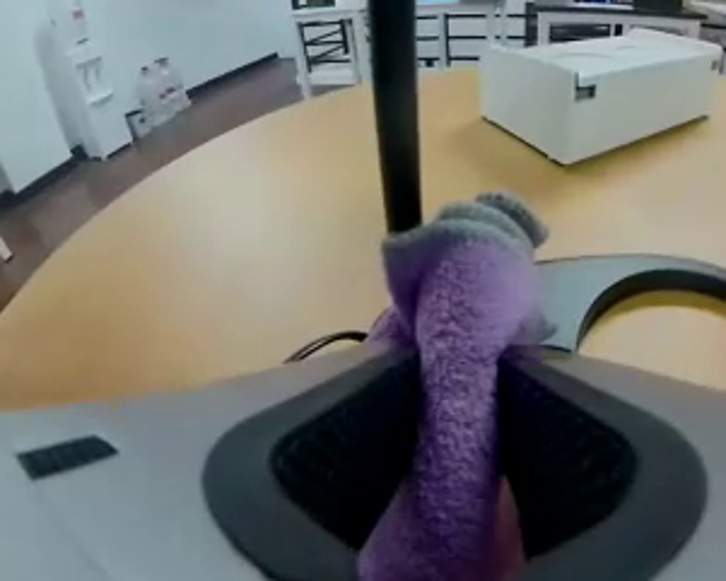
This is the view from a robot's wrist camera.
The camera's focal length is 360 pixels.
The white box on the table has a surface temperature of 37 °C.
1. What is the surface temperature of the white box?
The white box's surface temperature is 37 °C.
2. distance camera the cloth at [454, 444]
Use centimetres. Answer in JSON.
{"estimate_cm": 9.6}
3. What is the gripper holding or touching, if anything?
A fuzzy purple cloth
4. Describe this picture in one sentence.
A gripper holds a fuzzy purple cloth with a grey edge above a round wooden table that has a white box on it, with a water dispenser and bottles in the room behind.
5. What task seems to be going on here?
Picking up or moving a cloth
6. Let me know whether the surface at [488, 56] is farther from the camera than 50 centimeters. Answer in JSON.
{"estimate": false}
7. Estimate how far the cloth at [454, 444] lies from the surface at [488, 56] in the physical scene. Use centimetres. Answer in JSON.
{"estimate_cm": 33.1}
